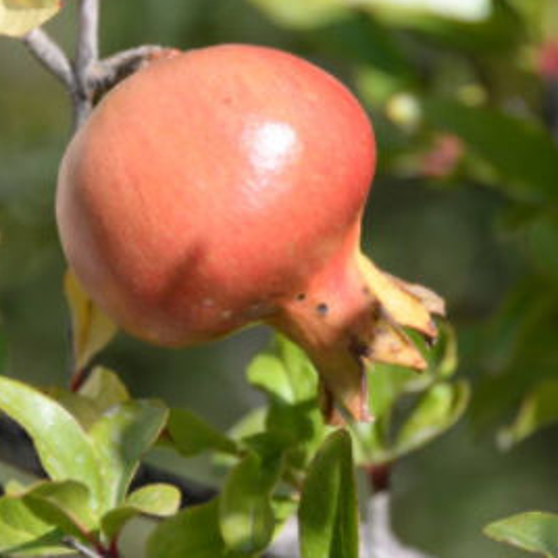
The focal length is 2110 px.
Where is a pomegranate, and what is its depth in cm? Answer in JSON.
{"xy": [236, 213], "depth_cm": 46.5}
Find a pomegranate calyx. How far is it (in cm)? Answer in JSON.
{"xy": [357, 330], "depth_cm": 49.9}
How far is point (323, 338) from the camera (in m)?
0.50
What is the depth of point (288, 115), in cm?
47.0
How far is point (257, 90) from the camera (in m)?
0.47
